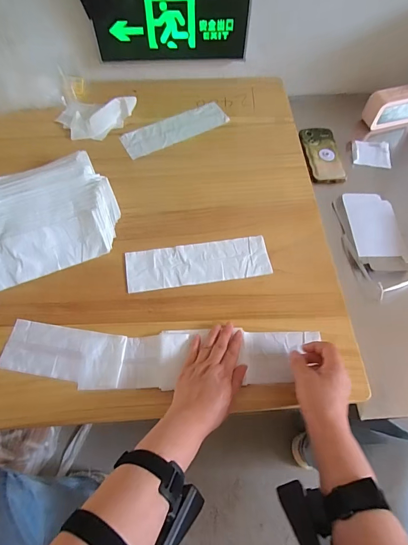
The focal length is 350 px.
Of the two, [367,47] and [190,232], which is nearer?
[190,232]

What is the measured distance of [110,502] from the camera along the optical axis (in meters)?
0.329

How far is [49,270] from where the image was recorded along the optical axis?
610 millimetres

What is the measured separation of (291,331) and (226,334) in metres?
0.108

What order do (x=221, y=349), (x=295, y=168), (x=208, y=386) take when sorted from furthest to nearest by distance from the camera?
(x=295, y=168) → (x=221, y=349) → (x=208, y=386)

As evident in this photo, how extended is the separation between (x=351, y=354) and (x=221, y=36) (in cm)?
71.4

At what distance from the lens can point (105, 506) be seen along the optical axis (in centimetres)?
32.4

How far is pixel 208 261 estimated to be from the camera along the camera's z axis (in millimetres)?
624

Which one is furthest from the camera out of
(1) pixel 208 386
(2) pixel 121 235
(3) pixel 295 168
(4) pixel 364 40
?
(4) pixel 364 40

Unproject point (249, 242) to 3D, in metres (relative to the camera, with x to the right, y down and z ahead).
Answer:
(0.083, -0.055, 0.642)

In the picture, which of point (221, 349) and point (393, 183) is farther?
point (393, 183)

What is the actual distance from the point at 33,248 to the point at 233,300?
358 mm

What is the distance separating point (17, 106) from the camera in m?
0.766

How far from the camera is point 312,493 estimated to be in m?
0.378

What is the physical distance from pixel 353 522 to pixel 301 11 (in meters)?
1.020

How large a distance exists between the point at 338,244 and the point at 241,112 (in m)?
0.385

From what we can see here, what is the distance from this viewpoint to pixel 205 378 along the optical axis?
1.583ft

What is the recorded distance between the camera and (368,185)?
3.785ft

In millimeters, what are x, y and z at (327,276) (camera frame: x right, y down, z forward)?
(219, 7, 617)

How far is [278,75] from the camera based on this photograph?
943 mm

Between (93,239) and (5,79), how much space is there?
444 millimetres

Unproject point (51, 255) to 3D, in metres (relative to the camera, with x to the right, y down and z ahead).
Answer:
(-0.268, -0.029, 0.610)

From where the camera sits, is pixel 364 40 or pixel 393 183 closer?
pixel 364 40
